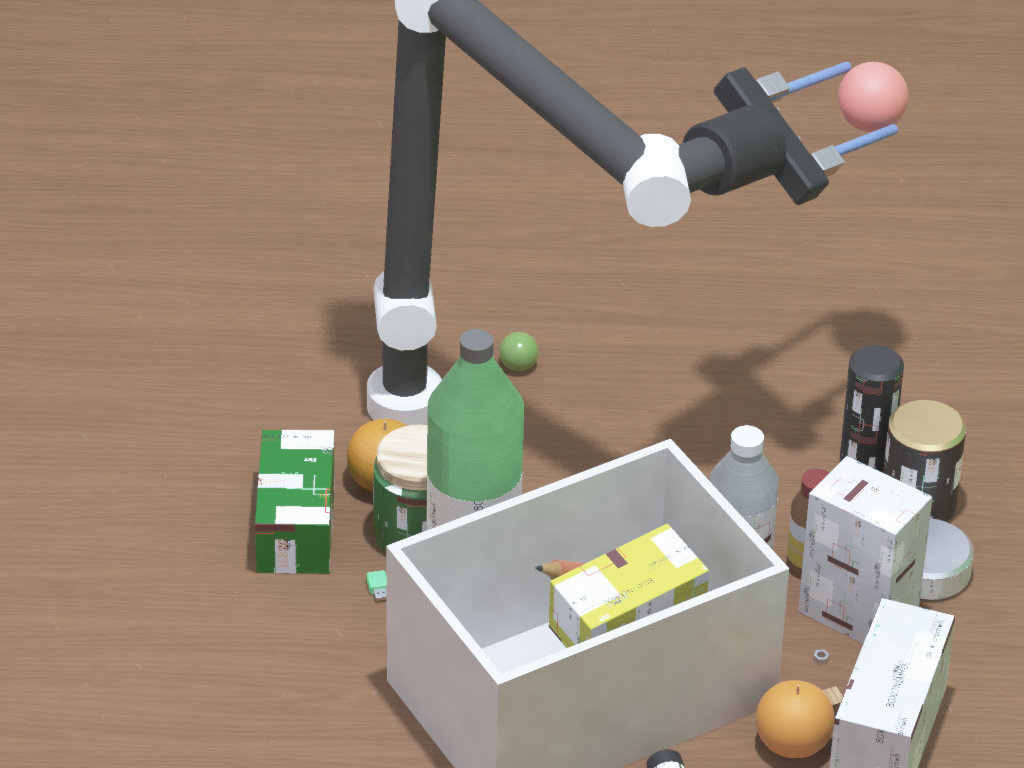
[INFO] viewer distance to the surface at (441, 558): 346 centimetres
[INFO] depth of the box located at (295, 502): 362 centimetres
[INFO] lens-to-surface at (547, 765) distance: 340 centimetres
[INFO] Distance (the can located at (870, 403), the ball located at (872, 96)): 31 centimetres
